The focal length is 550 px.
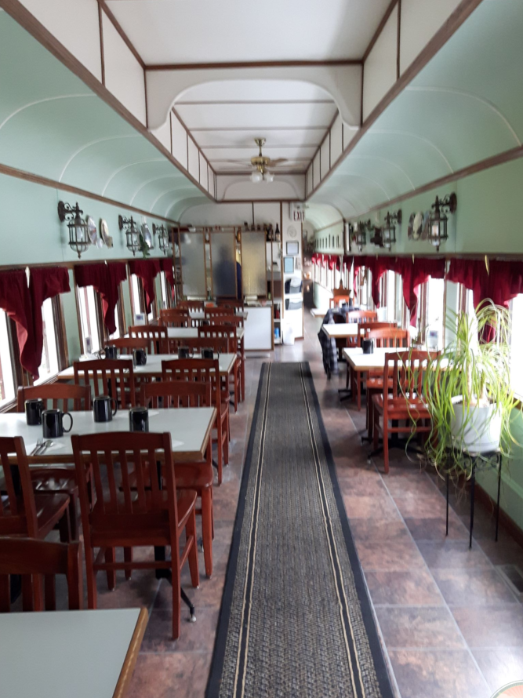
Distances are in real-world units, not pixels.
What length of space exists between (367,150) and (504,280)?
2684 mm

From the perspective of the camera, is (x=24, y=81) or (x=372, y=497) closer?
(x=24, y=81)

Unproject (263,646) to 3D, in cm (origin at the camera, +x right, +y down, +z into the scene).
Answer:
(1, 142, 259)

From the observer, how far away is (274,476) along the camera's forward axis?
458cm

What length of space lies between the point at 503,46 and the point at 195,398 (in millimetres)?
3164

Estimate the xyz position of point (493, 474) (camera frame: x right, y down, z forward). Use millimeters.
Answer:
(1732, 939, 4059)

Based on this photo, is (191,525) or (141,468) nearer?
(141,468)

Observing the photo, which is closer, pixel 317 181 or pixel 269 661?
pixel 269 661

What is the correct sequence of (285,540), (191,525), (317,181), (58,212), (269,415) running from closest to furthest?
(191,525), (285,540), (58,212), (269,415), (317,181)

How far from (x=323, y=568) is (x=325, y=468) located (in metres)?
1.56

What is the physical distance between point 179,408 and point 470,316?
2.63 meters

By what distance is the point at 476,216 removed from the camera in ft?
14.2

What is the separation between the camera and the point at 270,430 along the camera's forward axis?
575cm

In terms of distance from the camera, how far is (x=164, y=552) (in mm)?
3070

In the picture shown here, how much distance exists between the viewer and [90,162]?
18.1 ft

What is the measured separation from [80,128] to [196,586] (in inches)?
139

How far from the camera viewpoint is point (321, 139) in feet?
27.3

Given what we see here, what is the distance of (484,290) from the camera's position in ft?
13.1

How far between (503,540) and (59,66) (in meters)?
3.88

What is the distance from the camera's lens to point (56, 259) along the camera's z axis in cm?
513

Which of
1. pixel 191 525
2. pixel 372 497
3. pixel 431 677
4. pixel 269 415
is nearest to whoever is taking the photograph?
pixel 431 677

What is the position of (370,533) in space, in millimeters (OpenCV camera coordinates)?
(730, 1236, 3643)

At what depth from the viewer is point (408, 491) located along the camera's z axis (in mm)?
4320
